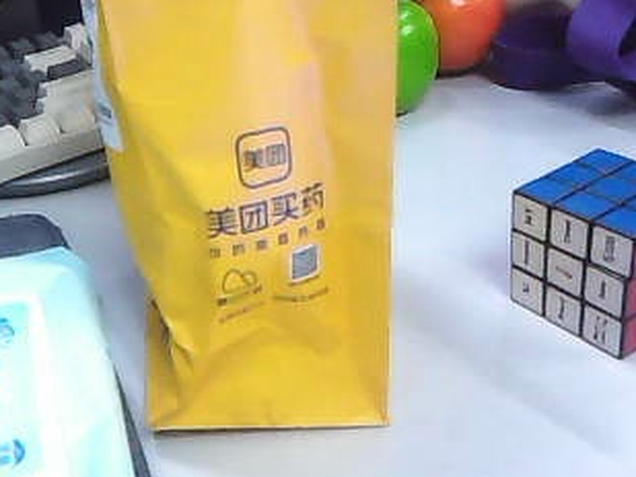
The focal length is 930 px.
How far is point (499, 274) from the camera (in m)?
0.439
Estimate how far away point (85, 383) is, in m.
0.296
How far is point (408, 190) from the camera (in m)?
0.523
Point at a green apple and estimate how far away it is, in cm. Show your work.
Position in the image: (416, 33)
Opposite edges: (417, 3), (417, 105)
Size in the image = 105 - 3 = 102 px
Actual size ≈ 6.7 cm
Distance from the camera = focal length · actual size / size in the image = 930 · 6.7 / 102 = 61.1 cm
